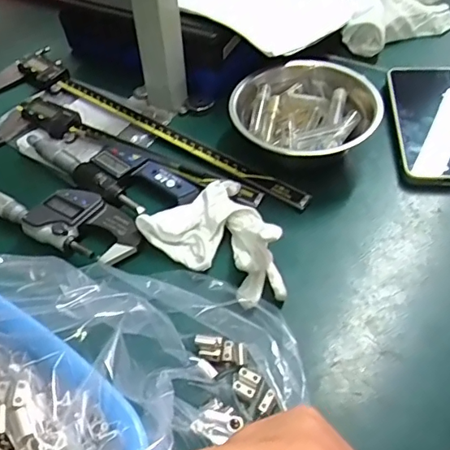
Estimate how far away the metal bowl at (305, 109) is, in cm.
45.5
